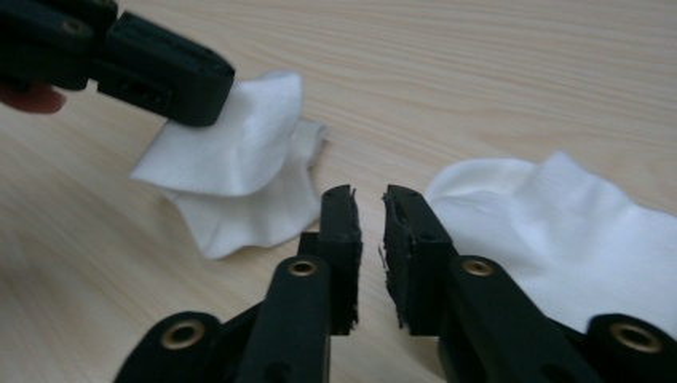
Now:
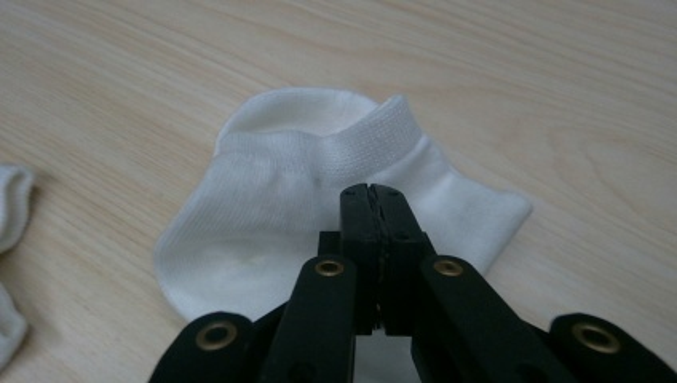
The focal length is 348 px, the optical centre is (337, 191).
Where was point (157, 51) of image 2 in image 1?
[320, 120]
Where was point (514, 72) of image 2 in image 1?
[608, 120]
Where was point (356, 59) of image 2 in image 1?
[473, 118]
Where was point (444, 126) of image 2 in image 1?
hidden
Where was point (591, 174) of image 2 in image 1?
out of view
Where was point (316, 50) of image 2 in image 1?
[440, 112]
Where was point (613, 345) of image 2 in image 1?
on the gripper
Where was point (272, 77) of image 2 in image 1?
[409, 133]
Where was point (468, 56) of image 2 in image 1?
[565, 110]
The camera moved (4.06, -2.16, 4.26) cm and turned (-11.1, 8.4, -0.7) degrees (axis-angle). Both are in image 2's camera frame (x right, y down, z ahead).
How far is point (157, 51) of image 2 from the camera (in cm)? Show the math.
Same point in image 1: (320, 120)
Lens distortion: small
Without the rotation = (320, 120) rotated by (11.1, -8.4, 0.7) degrees = (267, 43)
Disparity in x = 267 - 157 = 110 px
Pixels from centre = 267 - 337 = -70 px
Depth = (focal length × move right - pixels from centre × move ahead) / disparity = (348 × 4.06 - (-70) × 4.26) / 110 = (1412.88 - (-298.2)) / 110 = 1711.08 / 110 = 15.6 cm
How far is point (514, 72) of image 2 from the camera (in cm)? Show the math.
Same point in image 1: (608, 120)
Lens distortion: small
Without the rotation = (608, 120) rotated by (11.1, -8.4, 0.7) degrees = (547, 60)
Disparity in x = 547 - 514 = 33 px
Pixels from centre = 547 - 337 = 210 px
Depth = (focal length × move right - pixels from centre × move ahead) / disparity = (348 × 4.06 - 210 × 4.26) / 33 = (1412.88 - 894.6) / 33 = 518.28 / 33 = 15.7 cm
